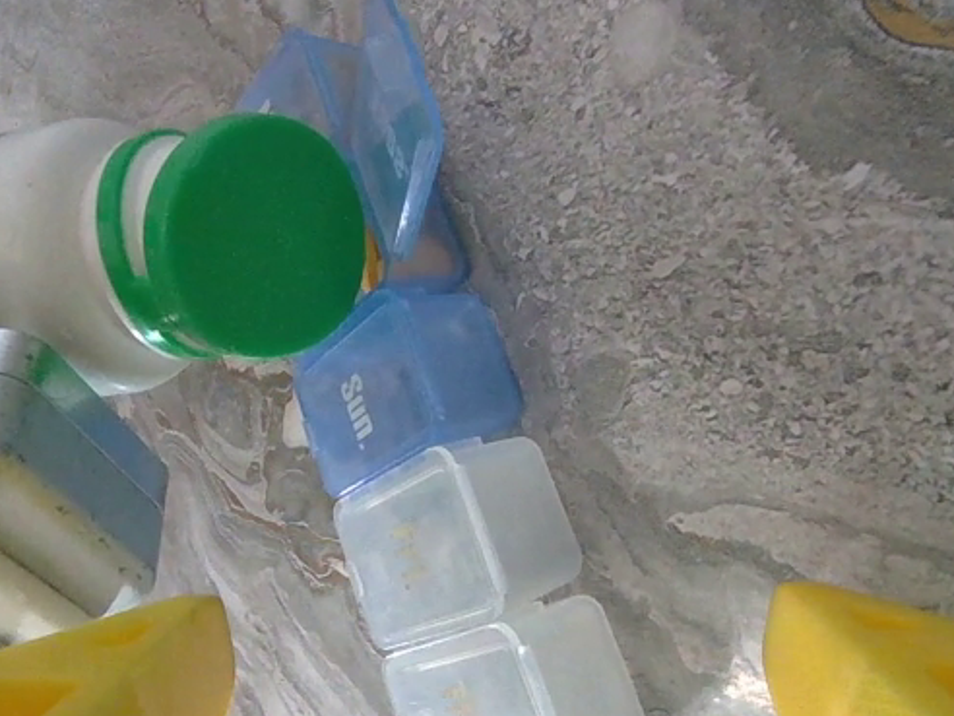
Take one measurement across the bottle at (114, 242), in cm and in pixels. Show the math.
Real size: about 4.7 cm
Endpoints: (111, 120), (118, 393)
Size in the image = sqrt((118 - 111)^2 + (393 - 120)^2) = 273 px
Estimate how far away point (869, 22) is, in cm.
9.2
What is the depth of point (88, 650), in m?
0.075
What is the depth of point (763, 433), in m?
0.106
